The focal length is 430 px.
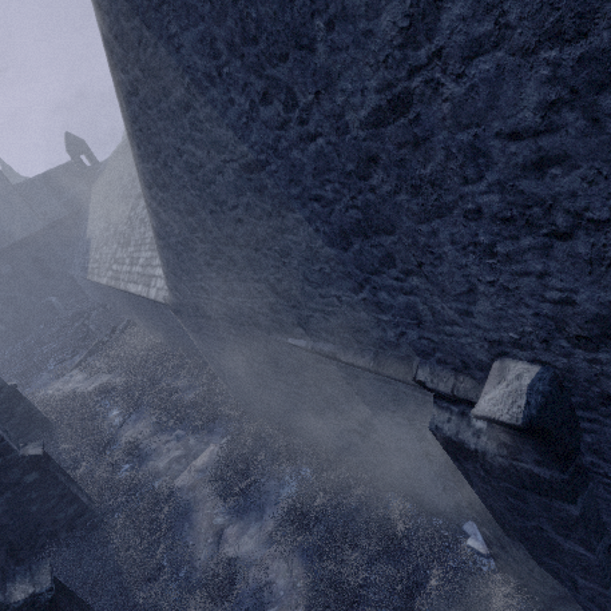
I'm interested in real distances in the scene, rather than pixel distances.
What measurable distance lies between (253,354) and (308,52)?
5302 mm

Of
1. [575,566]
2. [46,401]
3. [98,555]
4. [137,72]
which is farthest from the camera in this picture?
[46,401]

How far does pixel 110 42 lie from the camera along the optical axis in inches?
171

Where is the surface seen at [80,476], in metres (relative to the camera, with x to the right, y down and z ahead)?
(-5.32, 4.02, 10.74)

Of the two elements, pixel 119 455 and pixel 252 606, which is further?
pixel 119 455

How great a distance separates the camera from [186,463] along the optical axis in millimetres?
9780

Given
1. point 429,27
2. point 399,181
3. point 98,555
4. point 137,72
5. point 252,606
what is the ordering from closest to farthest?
point 429,27, point 399,181, point 137,72, point 252,606, point 98,555

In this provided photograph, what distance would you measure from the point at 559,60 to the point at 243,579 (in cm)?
726

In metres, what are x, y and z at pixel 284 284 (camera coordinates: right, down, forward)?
(-0.23, -0.26, 4.84)

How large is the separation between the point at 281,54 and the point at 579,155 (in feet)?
6.55

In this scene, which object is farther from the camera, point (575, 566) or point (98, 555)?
point (98, 555)

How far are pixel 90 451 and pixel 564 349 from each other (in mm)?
12550

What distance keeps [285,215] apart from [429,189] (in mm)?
1771

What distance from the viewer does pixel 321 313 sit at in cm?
464

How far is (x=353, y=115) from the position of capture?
260 centimetres

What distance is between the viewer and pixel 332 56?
2.44 metres

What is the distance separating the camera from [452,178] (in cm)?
229

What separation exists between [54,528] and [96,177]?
112ft

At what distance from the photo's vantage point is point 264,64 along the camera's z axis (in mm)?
2965

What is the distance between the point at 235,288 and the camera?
5.95m

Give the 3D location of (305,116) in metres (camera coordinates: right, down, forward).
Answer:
(0.00, -1.36, 2.98)

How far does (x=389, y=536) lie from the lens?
19.1ft
